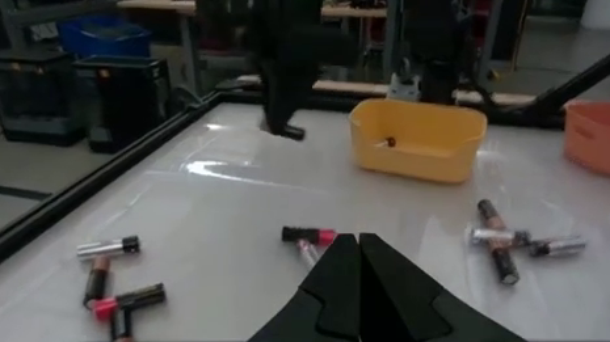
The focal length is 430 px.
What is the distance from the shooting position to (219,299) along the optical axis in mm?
321

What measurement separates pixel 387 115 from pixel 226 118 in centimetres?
25.6

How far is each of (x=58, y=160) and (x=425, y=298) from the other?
9.026 feet

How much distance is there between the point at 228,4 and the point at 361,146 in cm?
22.5

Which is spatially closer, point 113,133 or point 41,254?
point 41,254

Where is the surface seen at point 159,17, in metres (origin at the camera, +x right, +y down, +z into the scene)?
(-1.215, -1.283, 3.590)

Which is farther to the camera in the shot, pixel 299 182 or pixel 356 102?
pixel 356 102

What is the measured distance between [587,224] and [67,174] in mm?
2402

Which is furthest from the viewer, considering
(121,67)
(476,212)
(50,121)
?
(50,121)

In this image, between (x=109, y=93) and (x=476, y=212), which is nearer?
(x=476, y=212)

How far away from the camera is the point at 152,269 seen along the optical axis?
1.151 ft

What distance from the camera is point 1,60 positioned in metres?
2.54

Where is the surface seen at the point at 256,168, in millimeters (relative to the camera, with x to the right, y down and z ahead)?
(-59, -3, 518)

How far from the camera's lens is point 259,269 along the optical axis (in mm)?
352

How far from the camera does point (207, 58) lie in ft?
11.80

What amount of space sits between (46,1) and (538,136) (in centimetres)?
406.4

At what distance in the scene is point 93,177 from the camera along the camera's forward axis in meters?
0.47

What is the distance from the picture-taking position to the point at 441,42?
59.7 centimetres

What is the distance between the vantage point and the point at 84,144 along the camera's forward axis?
262.4cm

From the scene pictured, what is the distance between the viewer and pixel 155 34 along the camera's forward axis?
366.1 centimetres

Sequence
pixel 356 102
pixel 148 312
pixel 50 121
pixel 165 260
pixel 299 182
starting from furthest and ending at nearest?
pixel 50 121 > pixel 356 102 > pixel 299 182 > pixel 165 260 > pixel 148 312

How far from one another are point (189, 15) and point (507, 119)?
284.1 cm

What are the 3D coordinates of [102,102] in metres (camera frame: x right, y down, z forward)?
(-1.159, -0.392, 2.466)
